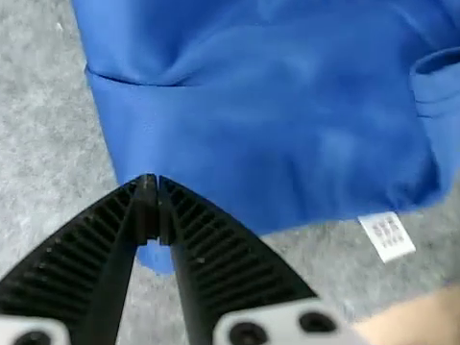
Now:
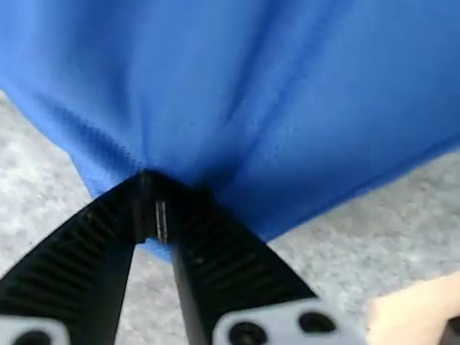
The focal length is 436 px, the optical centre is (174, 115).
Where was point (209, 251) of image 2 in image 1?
on the gripper
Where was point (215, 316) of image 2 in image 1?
on the gripper
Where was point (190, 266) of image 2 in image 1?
on the gripper
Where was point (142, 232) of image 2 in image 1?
on the gripper
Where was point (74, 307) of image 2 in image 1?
on the gripper
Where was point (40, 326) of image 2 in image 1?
on the gripper
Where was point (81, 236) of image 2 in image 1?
on the gripper
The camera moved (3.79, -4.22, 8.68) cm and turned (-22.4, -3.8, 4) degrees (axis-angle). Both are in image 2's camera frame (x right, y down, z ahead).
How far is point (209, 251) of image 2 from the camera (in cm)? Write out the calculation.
Match in image 1: it moves with the camera, so can't triangulate
Estimated depth ≈ 9.5 cm
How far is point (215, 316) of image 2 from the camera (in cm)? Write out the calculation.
Match in image 1: it moves with the camera, so can't triangulate
Estimated depth ≈ 7.9 cm
